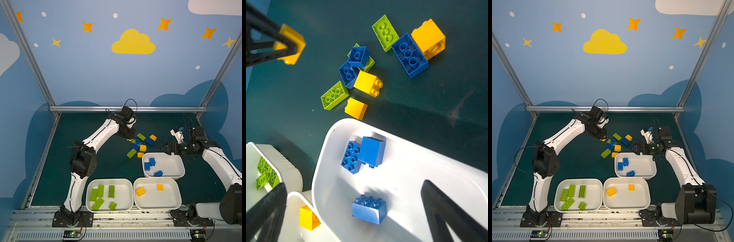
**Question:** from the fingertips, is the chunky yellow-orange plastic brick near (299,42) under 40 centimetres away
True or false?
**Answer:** true

